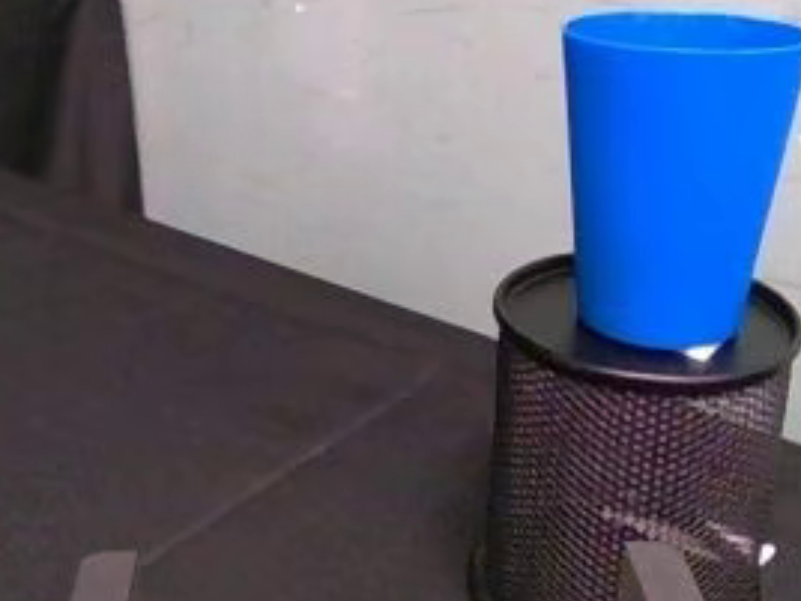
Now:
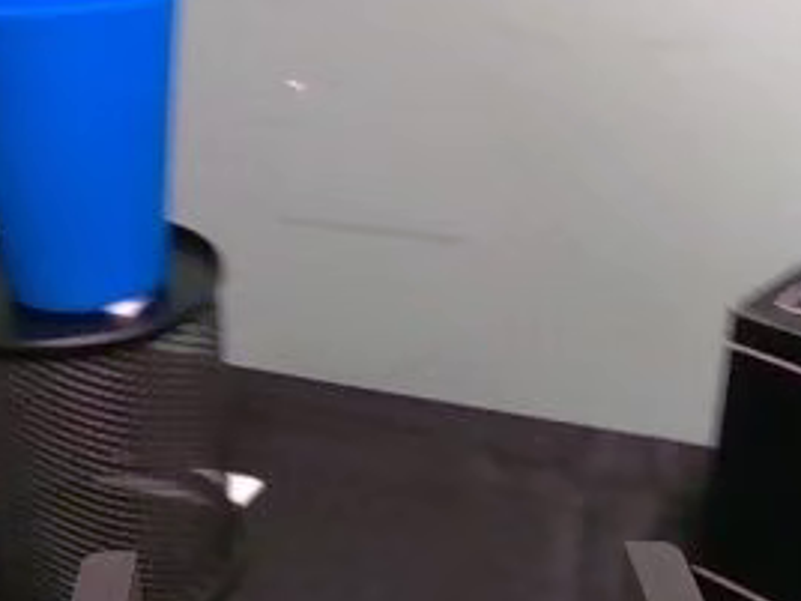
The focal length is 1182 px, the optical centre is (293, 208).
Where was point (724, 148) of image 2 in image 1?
out of view
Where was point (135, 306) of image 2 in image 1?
[707, 353]
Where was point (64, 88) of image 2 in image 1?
[682, 128]
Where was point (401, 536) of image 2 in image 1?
out of view
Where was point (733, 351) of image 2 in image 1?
out of view
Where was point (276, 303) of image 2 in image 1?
hidden
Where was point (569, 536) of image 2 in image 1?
out of view
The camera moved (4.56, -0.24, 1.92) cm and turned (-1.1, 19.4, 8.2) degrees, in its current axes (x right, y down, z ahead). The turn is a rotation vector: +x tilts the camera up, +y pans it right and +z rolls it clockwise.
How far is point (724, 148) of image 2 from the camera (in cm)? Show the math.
Same point in image 1: out of view, so can't triangulate
Depth by eye: about 63.9 cm
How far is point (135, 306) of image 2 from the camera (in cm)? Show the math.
Same point in image 1: (707, 353)
Lens distortion: small
Corrected for the turn = (707, 353) rotated by (1.1, -19.4, -8.2) degrees = (306, 293)
Disparity in x = 306 - 135 = 171 px
Pixels from centre = 306 - 293 = 13 px
Depth = (focal length * move right - pixels from centre * move ahead) / disparity = (1182 * 4.56 - 13 * 1.92) / 171 = (5389.92 - 24.96) / 171 = 5364.96 / 171 = 31.4 cm
